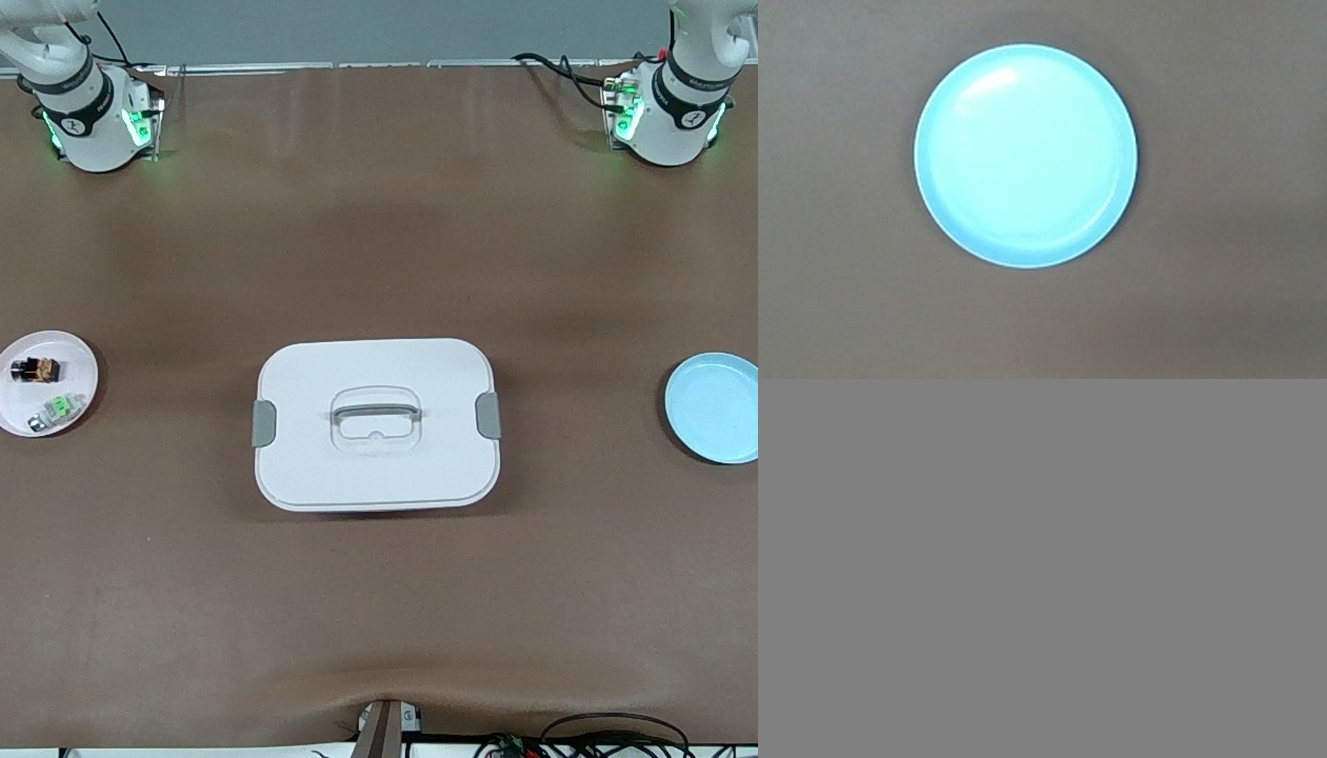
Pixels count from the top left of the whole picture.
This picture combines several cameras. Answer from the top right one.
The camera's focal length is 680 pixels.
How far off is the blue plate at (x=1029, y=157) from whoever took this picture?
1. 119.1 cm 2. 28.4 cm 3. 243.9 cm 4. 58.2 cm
4
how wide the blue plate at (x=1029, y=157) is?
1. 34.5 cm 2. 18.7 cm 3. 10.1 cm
2
